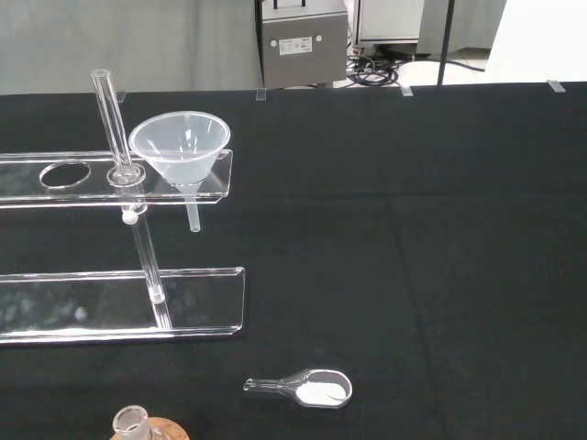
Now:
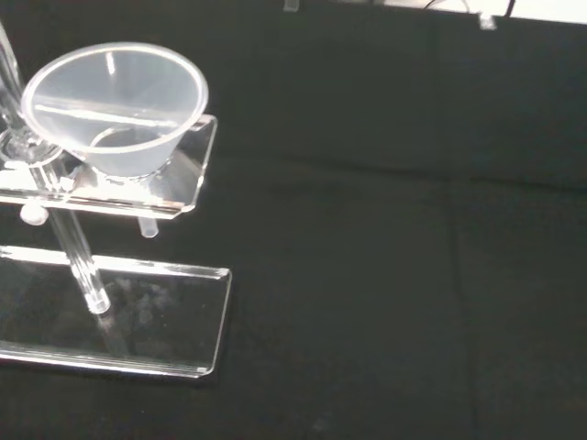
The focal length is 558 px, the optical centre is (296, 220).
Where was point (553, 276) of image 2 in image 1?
[468, 247]
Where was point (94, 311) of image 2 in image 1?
[154, 301]
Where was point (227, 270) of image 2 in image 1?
[242, 268]
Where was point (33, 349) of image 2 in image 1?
[116, 330]
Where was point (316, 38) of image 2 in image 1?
[283, 116]
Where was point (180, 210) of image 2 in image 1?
[219, 197]
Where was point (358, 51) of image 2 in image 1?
[314, 122]
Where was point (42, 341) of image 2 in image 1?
[121, 325]
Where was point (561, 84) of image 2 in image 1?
[465, 127]
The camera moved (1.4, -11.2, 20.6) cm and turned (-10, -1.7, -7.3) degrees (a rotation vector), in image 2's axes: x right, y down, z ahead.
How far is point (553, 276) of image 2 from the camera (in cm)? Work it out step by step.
Same point in image 1: (468, 247)
Lens distortion: small
With the camera's turn undone = (468, 247) rotated by (10, 1.7, 7.3) degrees = (488, 172)
Disparity in y = 172 - 276 = -104 px
Pixels from centre = 172 - 220 = -48 px
Depth = (focal length * move down - pixels from centre * move ahead) / disparity = (558 * (-11.2) - (-48) * 20.6) / (-104) = (-6249.6 - (-988.8)) / (-104) = -5260.8 / (-104) = 50.6 cm
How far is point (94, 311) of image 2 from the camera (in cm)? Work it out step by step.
Same point in image 1: (154, 301)
Lens distortion: small
With the camera's turn undone = (154, 301) rotated by (10, 1.7, 7.3) degrees = (170, 186)
Disparity in y = 186 - 311 = -125 px
Pixels from centre = 186 - 220 = -34 px
Depth = (focal length * move down - pixels from centre * move ahead) / disparity = (558 * (-11.2) - (-34) * 20.6) / (-125) = (-6249.6 - (-700.4)) / (-125) = -5549.2 / (-125) = 44.4 cm
